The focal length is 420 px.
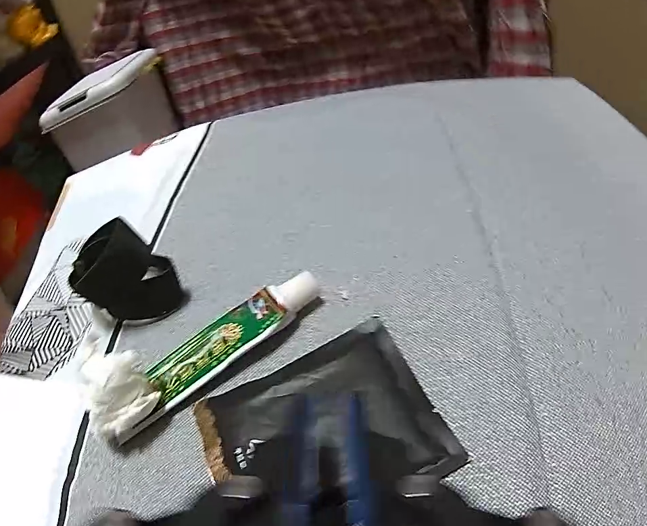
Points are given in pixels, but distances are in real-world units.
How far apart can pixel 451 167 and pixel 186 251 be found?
17.0cm

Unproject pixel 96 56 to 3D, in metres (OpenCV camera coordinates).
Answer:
(-0.472, -0.447, 0.704)

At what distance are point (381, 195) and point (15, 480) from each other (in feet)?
0.84

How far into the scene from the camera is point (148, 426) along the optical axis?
16.0cm

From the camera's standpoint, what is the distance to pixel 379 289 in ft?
0.62

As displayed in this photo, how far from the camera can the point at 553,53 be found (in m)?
0.42

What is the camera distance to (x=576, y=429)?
12.3 centimetres

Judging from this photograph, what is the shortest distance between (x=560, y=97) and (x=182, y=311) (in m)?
0.34

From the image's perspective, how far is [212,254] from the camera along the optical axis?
0.23 m

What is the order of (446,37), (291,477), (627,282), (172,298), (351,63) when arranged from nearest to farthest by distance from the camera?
1. (291,477)
2. (627,282)
3. (172,298)
4. (446,37)
5. (351,63)

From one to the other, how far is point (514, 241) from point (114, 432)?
20.5cm

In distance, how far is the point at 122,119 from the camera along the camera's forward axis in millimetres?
630

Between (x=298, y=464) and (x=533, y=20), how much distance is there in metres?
0.55

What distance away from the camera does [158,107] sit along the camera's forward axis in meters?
0.74

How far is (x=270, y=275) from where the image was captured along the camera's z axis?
21.1 centimetres

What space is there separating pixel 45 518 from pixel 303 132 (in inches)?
12.01

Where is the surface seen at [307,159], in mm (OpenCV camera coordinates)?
(-11, -72, 284)

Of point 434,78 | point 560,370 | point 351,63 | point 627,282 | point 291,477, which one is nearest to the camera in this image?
point 291,477

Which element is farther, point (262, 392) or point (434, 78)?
point (434, 78)

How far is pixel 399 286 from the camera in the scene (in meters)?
0.19

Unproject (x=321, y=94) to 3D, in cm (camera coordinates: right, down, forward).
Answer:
(-0.5, -35.5, 82.6)

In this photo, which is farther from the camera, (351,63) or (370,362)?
(351,63)

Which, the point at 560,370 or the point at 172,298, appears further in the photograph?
the point at 172,298
